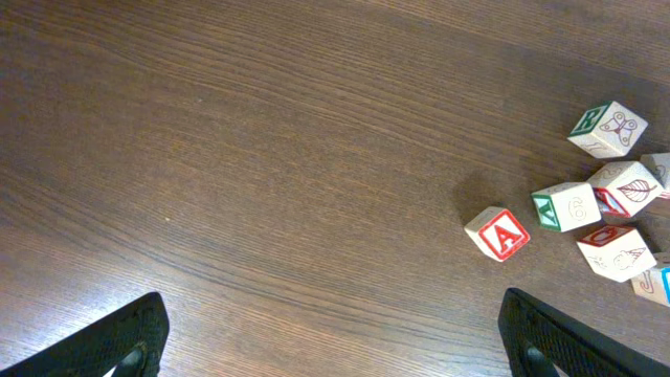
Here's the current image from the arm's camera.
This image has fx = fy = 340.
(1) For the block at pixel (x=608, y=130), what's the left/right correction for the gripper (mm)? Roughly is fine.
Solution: 203 to the right
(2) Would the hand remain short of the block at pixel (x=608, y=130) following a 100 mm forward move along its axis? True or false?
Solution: true
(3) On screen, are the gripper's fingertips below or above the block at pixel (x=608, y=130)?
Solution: below
